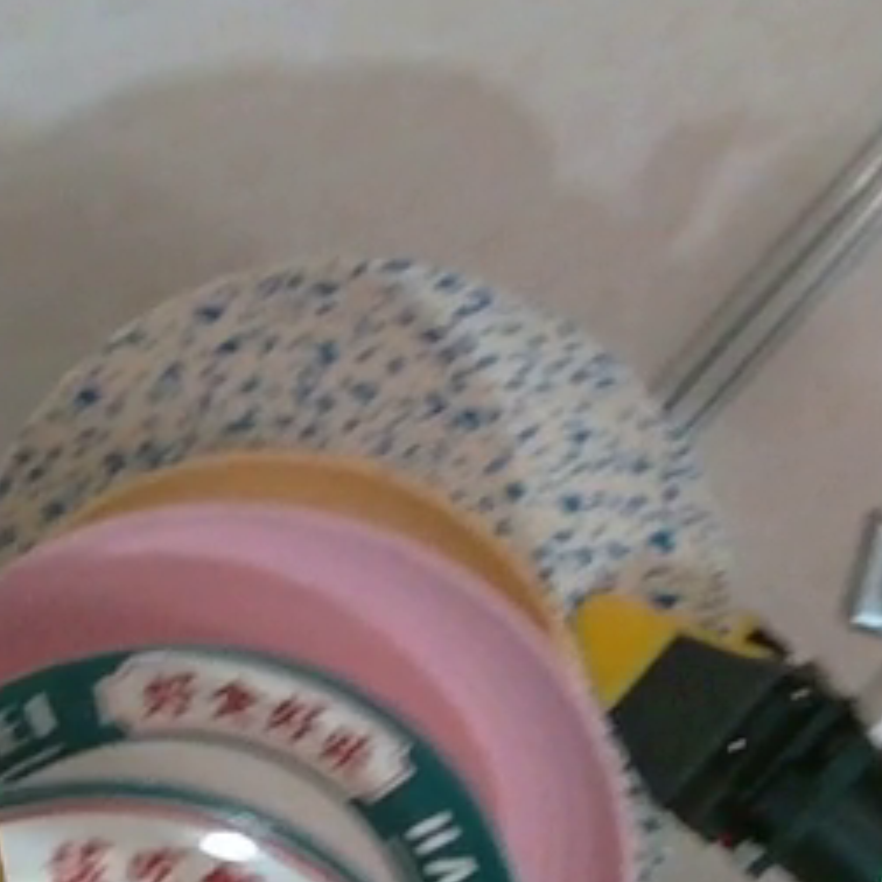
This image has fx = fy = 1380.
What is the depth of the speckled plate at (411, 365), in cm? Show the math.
Real span ≈ 21.0 cm
Edge pixels: (37, 411), (690, 448)
Apparent span = sqrt((690 - 37)^2 + (448 - 411)^2) = 654 px
Depth = focal length * real span / apparent span = 1380 * 21.0 / 654 = 44.3 cm
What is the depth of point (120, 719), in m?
0.327
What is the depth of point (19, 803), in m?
0.282
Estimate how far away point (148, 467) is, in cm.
44.3
